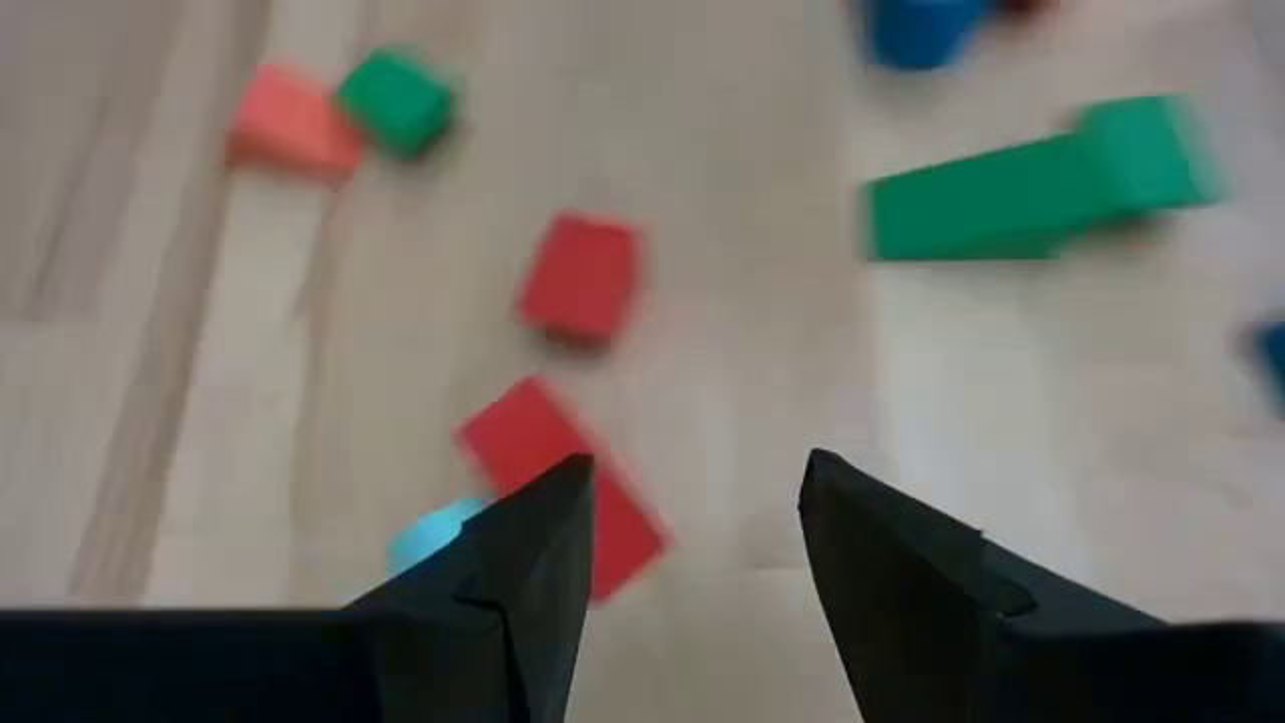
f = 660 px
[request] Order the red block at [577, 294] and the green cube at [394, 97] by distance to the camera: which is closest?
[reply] the red block
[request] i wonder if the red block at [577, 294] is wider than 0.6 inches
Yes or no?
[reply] yes
